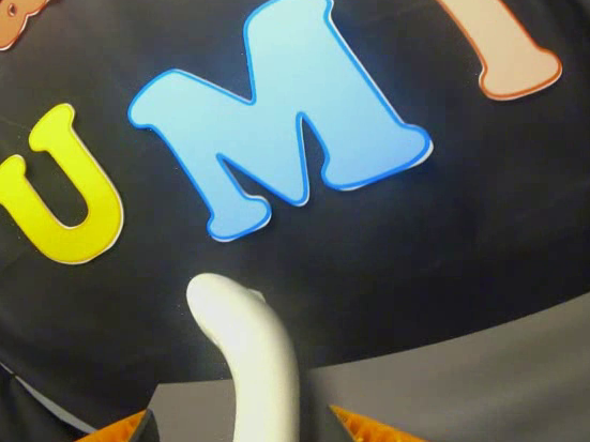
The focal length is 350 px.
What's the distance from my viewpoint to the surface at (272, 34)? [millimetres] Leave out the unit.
382
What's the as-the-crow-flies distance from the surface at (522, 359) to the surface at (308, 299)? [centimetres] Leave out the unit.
38.8
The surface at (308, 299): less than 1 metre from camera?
yes
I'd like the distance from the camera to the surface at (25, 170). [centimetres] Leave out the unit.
52.0
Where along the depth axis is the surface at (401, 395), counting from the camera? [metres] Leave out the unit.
0.200
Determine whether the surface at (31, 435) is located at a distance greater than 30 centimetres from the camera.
yes
